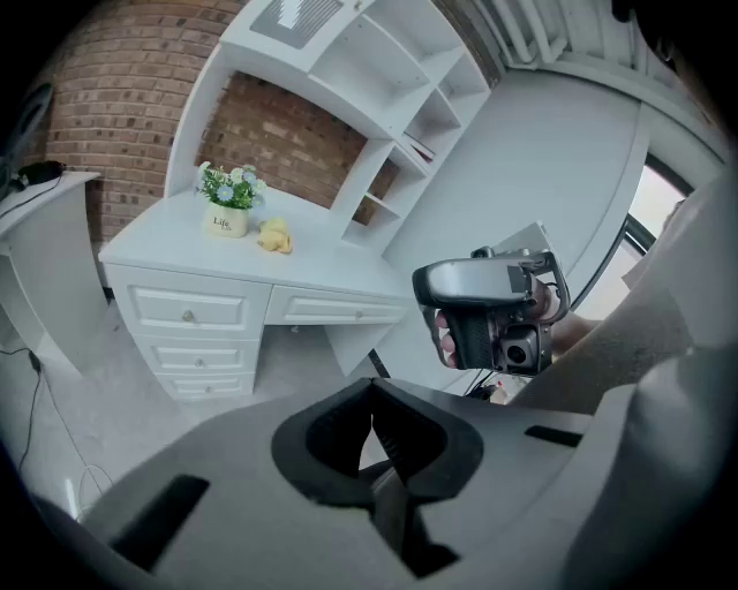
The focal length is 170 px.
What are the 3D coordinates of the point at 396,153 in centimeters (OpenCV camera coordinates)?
(11.6, -65.1, 67.5)

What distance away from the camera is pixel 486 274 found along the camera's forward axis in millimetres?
99

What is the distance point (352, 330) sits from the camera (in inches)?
43.99

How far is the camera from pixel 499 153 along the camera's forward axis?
2.267 ft

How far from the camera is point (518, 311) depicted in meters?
0.129

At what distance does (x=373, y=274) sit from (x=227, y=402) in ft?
3.066

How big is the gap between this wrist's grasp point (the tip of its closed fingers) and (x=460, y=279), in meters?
0.078

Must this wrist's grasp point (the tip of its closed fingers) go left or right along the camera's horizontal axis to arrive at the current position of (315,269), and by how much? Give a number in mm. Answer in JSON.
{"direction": "left", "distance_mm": 173}

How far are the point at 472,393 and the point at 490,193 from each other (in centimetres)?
113.5

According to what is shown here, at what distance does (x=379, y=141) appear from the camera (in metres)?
0.644

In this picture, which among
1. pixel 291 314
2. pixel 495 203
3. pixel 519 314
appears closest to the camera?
pixel 519 314

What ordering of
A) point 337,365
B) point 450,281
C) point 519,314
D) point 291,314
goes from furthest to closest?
point 337,365, point 291,314, point 519,314, point 450,281

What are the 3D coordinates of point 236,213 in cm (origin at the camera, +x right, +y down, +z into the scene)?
(-33.9, -20.4, 35.4)

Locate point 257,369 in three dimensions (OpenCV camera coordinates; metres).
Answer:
(-0.664, 0.442, 0.872)

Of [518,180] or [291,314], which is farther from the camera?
[518,180]

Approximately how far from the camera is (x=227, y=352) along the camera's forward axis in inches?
17.48

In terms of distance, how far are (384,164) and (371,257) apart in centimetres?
55.8

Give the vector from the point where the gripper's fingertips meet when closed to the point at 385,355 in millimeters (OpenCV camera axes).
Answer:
(98, 391, 1106)

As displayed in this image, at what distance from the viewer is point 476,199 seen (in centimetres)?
80.6

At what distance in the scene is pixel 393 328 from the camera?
1.174 metres

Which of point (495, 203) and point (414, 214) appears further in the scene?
point (414, 214)

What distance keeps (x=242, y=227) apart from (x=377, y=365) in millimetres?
1286

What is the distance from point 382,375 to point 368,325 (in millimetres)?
553

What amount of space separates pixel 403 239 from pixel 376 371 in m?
1.021

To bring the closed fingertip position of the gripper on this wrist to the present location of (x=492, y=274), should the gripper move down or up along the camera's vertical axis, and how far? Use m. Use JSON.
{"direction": "up", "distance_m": 0.066}

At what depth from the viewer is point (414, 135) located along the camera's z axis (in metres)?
0.768

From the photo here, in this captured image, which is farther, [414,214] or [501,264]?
[414,214]
